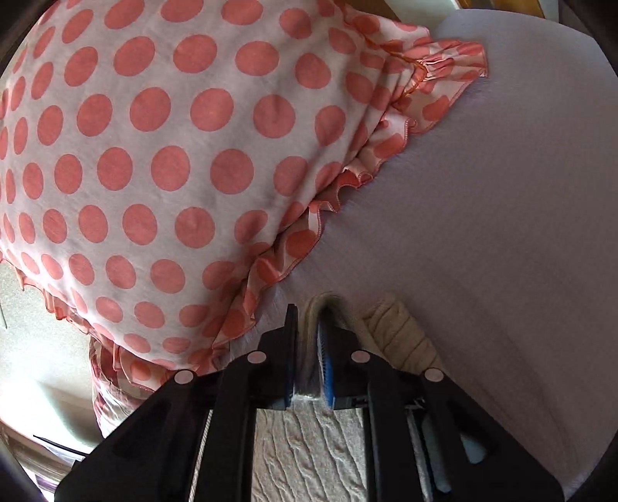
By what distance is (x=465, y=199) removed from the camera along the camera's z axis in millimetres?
108

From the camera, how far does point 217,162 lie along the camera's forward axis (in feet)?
0.43

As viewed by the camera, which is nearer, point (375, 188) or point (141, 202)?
point (141, 202)

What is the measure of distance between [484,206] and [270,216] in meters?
0.14

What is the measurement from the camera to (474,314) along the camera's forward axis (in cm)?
8.8

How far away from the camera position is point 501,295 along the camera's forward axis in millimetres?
81

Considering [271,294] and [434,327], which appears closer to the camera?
[434,327]

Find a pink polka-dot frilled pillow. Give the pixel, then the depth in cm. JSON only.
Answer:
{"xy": [155, 155], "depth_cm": 11.4}

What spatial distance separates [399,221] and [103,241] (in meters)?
0.20

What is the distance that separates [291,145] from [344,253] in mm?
80

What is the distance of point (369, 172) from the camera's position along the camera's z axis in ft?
0.54

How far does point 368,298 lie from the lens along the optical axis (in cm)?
13.5

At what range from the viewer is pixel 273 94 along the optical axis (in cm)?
12.2

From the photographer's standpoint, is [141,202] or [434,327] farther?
[141,202]

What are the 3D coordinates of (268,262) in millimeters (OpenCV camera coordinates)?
(-34, 9, 200)

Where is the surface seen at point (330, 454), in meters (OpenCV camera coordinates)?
(0.013, 0.118, 0.100)

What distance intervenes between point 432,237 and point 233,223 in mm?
123

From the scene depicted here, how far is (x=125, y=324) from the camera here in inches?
6.05
